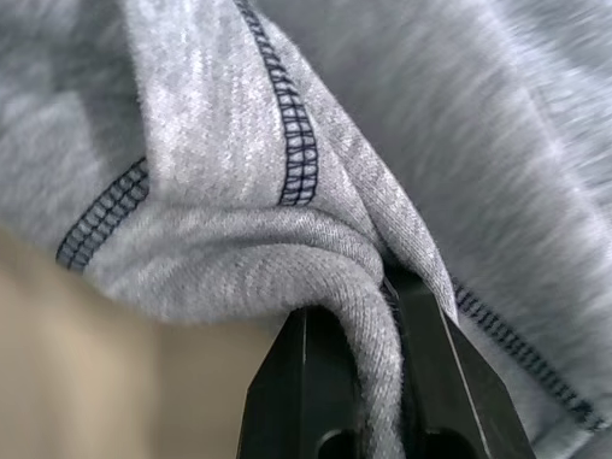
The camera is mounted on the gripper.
Input: Distance of pixel <327, 362> from the lens in cm? Answer in JSON.
Output: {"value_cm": 6}
Input: Calculate the distance from pixel <194, 159> to pixel <74, 181>. Report lengths in cm. Answer in JSON.
Output: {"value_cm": 2}
Input: I need to know: is pixel <194, 159> nearer the camera than pixel <123, 396> is? Answer in JSON.
Output: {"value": true}
Input: Give me the depth of pixel <258, 153>. Report lengths in cm. Answer in JSON.
Output: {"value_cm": 7}
Input: Which is farther away in this picture, pixel <107, 281> or pixel <325, 410>? Answer in JSON.
Output: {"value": "pixel <107, 281>"}
Input: How far is pixel <74, 181> from me, looking through this camera in cm? Answer in JSON.
Output: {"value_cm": 7}
Input: In three-dimensional space, how far apart are pixel <327, 362> and pixel <107, 281> in cm? Answer in JSON.
Output: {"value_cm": 4}
Input: Measure the straight-line distance from pixel <325, 410> to pixel <123, 396>. Report lengths in cm. Answer in JSON.
Output: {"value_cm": 6}
